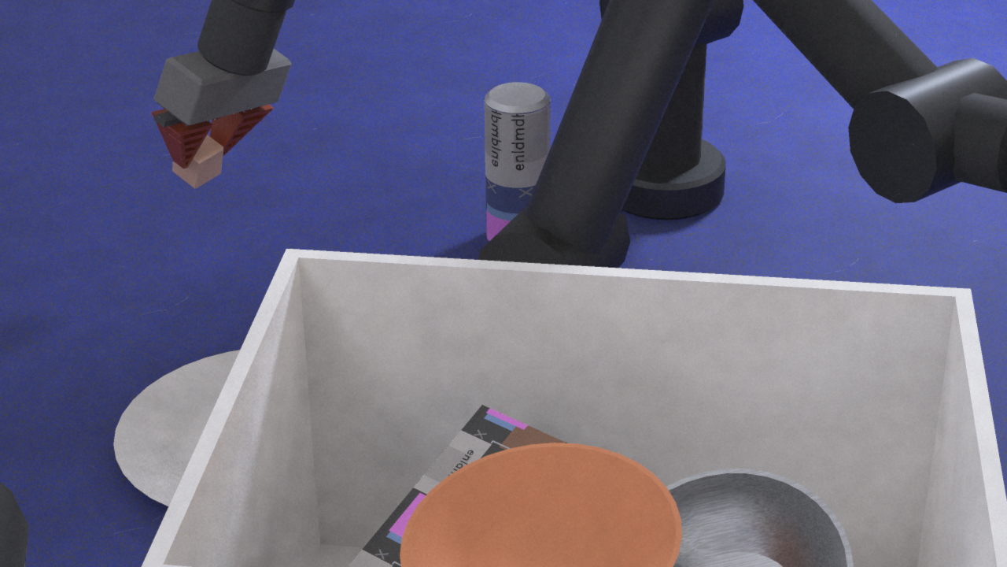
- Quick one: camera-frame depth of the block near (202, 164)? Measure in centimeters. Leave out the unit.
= 143.2
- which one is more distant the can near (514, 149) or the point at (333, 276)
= can near (514, 149)
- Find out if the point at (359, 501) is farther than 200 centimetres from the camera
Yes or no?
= No.
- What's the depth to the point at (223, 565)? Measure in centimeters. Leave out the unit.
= 95.6
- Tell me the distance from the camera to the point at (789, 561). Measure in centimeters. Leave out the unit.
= 95.7
